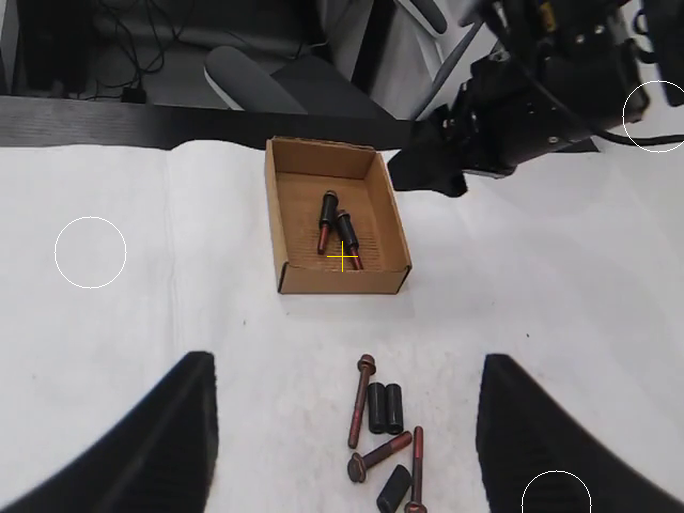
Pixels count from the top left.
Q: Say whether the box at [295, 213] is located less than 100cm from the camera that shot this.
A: Yes
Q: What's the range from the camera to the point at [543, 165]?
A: Roughly 67.7cm from the viewpoint.
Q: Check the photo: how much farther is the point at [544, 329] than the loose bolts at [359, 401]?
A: 9.4cm farther.
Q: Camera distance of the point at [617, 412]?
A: It's 48.2cm away.
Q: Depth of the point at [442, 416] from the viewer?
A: It's about 44.6cm away.
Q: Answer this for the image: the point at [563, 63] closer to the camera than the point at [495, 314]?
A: Yes
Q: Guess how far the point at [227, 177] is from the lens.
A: Looks like 54.2cm.
